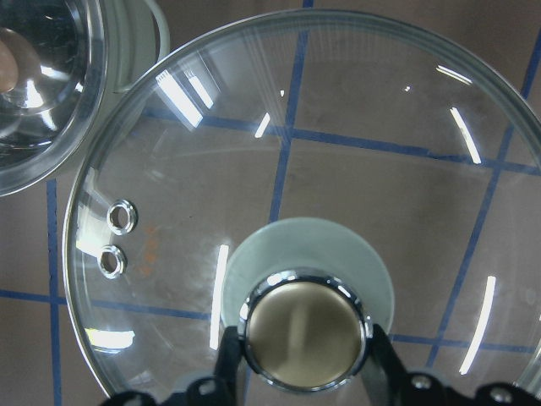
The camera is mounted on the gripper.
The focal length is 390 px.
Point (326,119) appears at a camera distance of 38.7 cm.
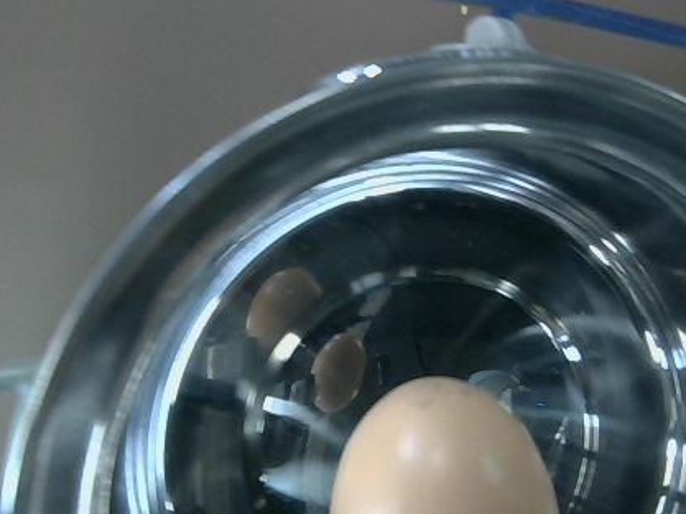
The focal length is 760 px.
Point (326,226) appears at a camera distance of 27.0 cm.
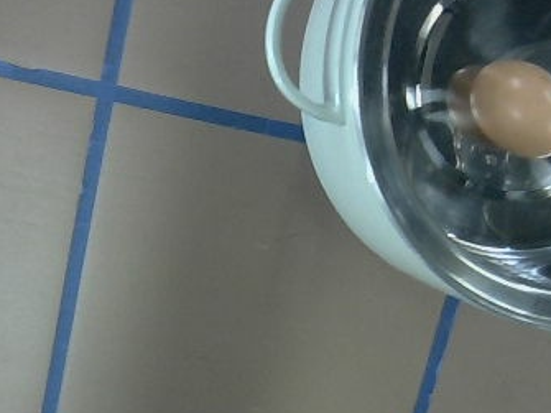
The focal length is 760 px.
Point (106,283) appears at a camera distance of 46.7 cm.
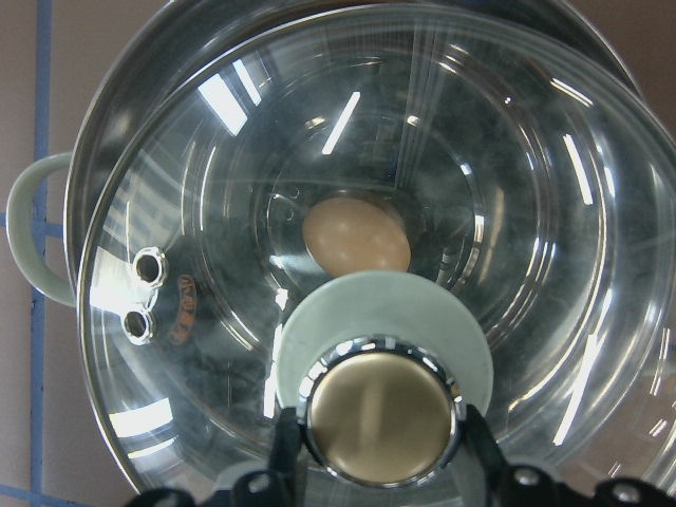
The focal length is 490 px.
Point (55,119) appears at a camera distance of 32.7 cm.
